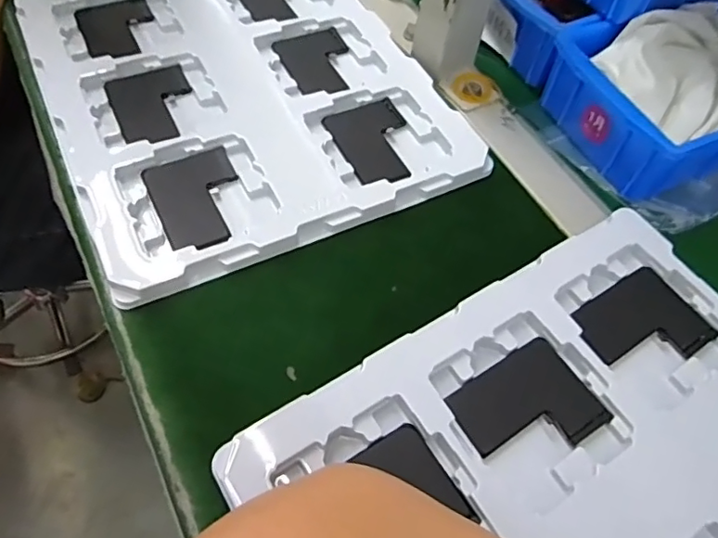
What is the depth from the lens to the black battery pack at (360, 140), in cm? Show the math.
Opposite edges: (369, 102), (393, 182)
Actual size across the view ~ 6.4 cm
Size in the image = sqrt((393 - 369)**2 + (182 - 102)**2) = 84 px
Focal length ~ 550 px
Depth = focal length * actual size / size in the image = 550 * 6.4 / 84 = 41.9 cm
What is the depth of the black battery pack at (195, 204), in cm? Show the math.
Opposite edges: (183, 158), (211, 246)
Actual size across the view ~ 6.3 cm
Size in the image = sqrt((211 - 183)**2 + (246 - 158)**2) = 92 px
Depth = focal length * actual size / size in the image = 550 * 6.3 / 92 = 37.7 cm
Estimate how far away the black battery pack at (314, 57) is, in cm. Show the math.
Opposite edges: (272, 48), (348, 48)
Actual size across the view ~ 6.5 cm
Size in the image = 348 - 272 = 76 px
Depth = focal length * actual size / size in the image = 550 * 6.5 / 76 = 47.0 cm
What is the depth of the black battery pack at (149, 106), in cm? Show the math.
Opposite edges: (111, 108), (191, 89)
Actual size across the view ~ 6.4 cm
Size in the image = sqrt((191 - 111)**2 + (108 - 89)**2) = 82 px
Depth = focal length * actual size / size in the image = 550 * 6.4 / 82 = 42.9 cm
